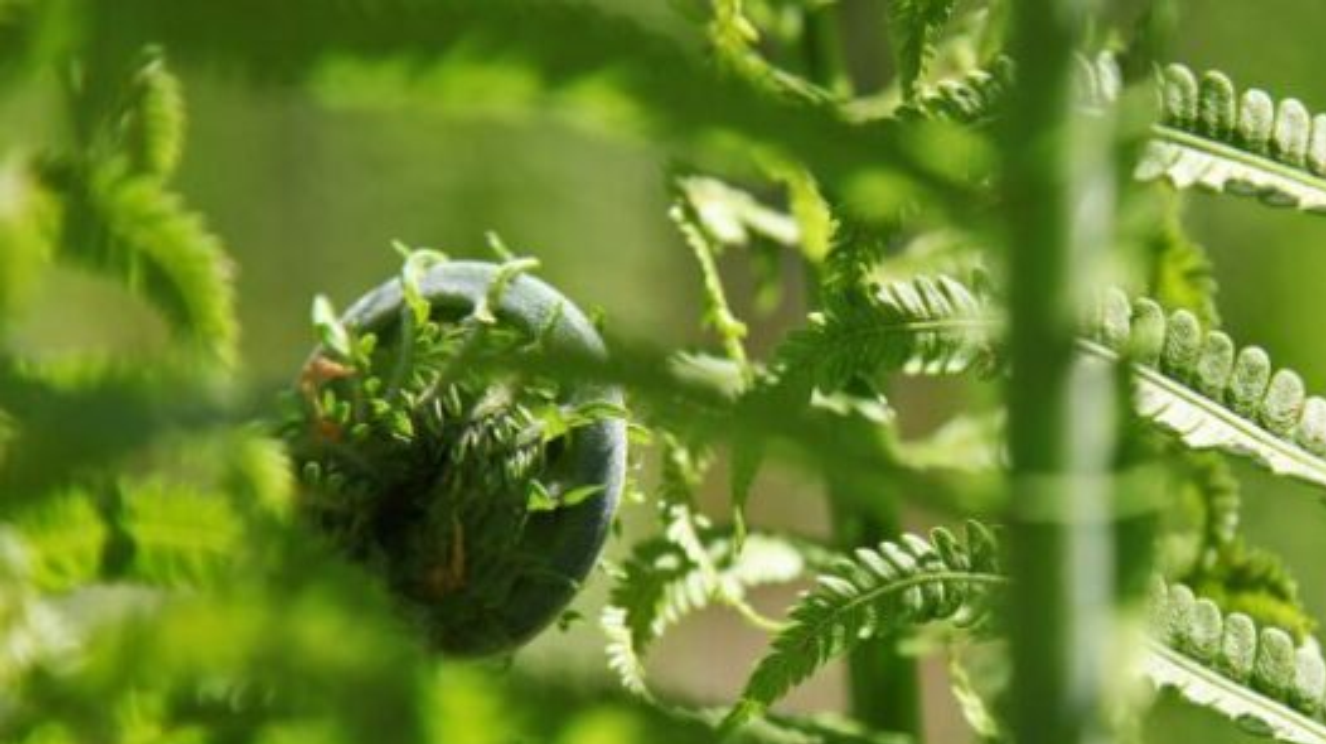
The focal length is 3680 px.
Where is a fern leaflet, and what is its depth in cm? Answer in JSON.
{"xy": [1241, 402], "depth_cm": 37.3}
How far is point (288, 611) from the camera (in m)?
0.258
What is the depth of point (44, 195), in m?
0.343
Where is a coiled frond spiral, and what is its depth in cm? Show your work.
Pixel: (460, 450)
Edges: (409, 258), (520, 641)
Size in the image = sqrt((520 - 409)**2 + (641 - 258)**2) = 399 px
Real size ~ 4.0 cm
Depth = focal length * real size / size in the image = 3680 * 4.0 / 399 = 36.9 cm
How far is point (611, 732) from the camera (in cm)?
27.1
